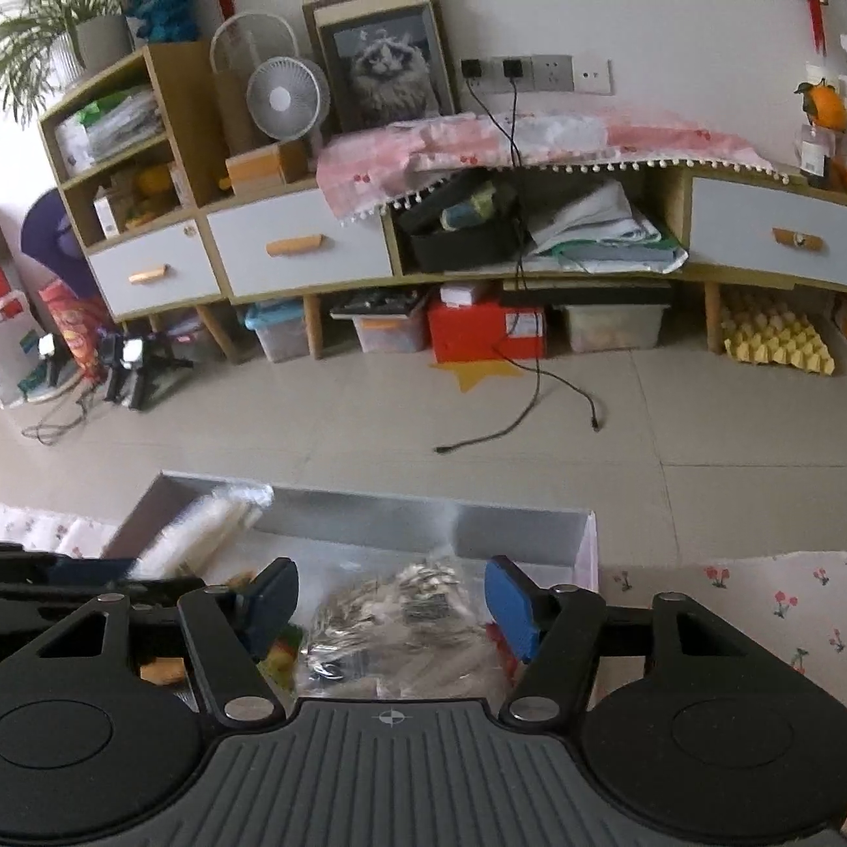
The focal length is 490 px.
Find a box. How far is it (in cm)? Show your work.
Location: (484, 330)
Edge pixels: (430, 332), (546, 329)
Size in the image = √((546 − 430)² + (332 − 329)²) = 116 px
True size ≈ 22.4 cm
Depth = focal length × true size / size in the image = 490 × 22.4 / 116 = 94.6 cm
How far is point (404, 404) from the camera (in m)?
0.902
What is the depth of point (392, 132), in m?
0.757
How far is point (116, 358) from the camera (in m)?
1.116
